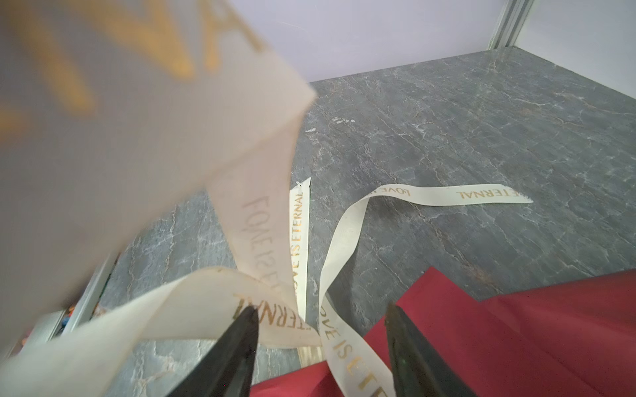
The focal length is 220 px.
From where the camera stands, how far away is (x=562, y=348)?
0.127 meters

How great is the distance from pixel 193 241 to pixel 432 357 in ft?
0.796

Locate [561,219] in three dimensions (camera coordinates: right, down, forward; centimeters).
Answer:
(23.2, 2.6, 21.5)

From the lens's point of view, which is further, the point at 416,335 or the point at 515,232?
the point at 515,232

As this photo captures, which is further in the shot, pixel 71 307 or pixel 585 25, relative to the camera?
pixel 585 25

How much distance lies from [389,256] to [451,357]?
0.087 m

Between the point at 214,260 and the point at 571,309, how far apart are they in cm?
27.3

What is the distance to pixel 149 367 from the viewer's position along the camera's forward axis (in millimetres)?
170

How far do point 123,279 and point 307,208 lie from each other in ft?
0.630

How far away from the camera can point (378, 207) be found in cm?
24.4

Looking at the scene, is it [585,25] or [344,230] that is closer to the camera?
[344,230]

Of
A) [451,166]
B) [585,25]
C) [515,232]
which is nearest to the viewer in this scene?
[515,232]

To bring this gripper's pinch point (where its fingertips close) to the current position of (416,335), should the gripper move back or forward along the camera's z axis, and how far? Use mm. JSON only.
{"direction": "back", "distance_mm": 20}

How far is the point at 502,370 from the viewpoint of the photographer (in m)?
0.121

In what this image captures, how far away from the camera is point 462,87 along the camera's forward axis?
0.393 metres

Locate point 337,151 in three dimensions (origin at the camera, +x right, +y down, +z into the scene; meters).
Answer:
(0.022, -0.052, 0.313)

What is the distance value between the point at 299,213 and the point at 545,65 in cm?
53.6

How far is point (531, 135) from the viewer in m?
0.297

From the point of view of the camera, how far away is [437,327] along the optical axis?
0.139 metres

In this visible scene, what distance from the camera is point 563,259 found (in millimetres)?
191

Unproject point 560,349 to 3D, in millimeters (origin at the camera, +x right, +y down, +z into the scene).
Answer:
(137, 85, 127)

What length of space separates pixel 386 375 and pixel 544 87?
1.602 feet

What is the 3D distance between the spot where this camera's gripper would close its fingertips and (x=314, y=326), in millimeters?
97

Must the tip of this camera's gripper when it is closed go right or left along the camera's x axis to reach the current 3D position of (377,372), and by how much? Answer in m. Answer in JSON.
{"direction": "right", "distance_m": 0.031}

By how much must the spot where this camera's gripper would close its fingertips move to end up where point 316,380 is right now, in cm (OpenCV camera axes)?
(-0.2, 5.1, 3.3)

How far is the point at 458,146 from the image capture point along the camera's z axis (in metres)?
0.295

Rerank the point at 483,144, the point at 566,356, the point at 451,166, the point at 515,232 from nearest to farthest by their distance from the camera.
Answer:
the point at 566,356 < the point at 515,232 < the point at 451,166 < the point at 483,144
